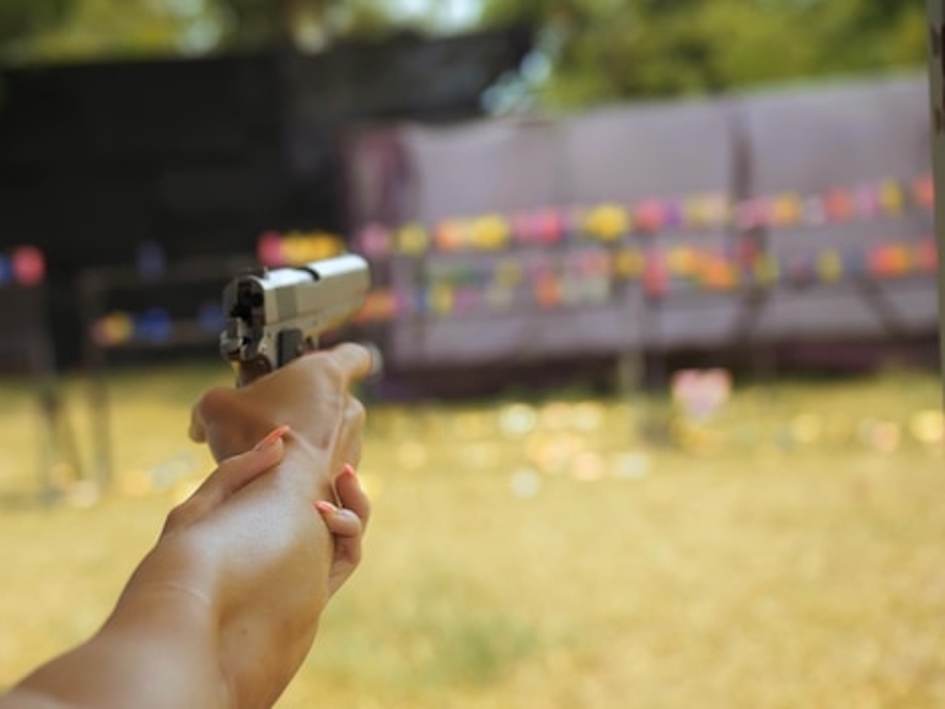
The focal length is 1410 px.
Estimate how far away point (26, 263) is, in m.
7.797
